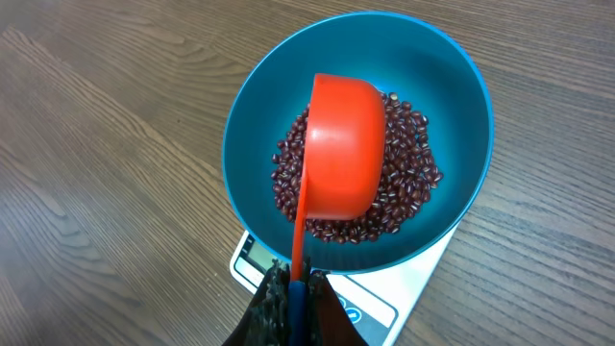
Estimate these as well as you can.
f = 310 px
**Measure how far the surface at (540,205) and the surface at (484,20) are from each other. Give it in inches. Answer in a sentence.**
The distance separating the surface at (540,205) and the surface at (484,20) is roughly 6.7 in.

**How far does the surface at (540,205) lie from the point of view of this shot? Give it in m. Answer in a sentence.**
From the lens, the surface at (540,205) is about 0.230 m away.

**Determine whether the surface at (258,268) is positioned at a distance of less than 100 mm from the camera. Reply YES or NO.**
NO

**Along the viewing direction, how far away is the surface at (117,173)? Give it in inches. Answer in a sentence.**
Along the camera's viewing axis, the surface at (117,173) is 15.7 in out.

